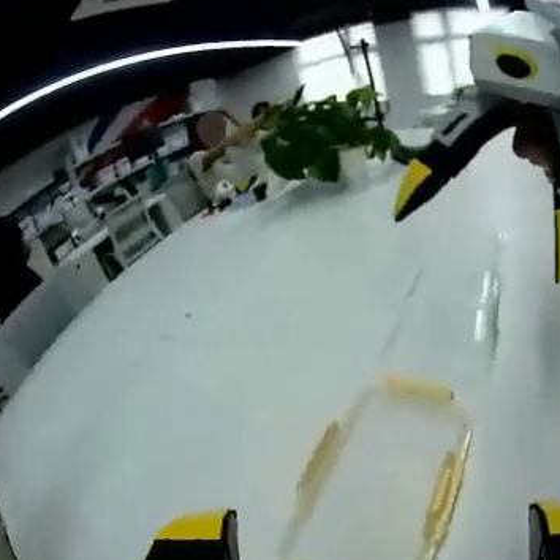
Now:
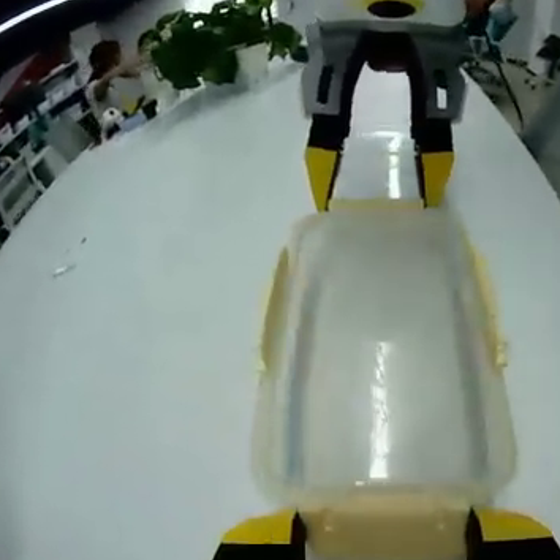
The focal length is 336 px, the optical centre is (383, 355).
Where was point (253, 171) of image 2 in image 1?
[345, 285]
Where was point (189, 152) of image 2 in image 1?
[292, 248]
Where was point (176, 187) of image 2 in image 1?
[276, 284]
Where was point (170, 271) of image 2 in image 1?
[260, 368]
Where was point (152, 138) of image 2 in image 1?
[261, 220]
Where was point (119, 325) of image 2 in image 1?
[210, 402]
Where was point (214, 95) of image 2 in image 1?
[321, 185]
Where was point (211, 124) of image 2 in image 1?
[315, 219]
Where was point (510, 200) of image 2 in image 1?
out of view
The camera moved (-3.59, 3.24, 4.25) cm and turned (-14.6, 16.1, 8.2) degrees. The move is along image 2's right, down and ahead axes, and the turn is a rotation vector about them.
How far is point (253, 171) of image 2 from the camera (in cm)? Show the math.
Same point in image 1: (345, 285)
Lens distortion: too large to triangulate
Estimated depth ≈ 32.6 cm
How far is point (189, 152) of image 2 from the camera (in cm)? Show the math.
Same point in image 1: (292, 248)
Lens distortion: too large to triangulate
Estimated depth ≈ 38.7 cm
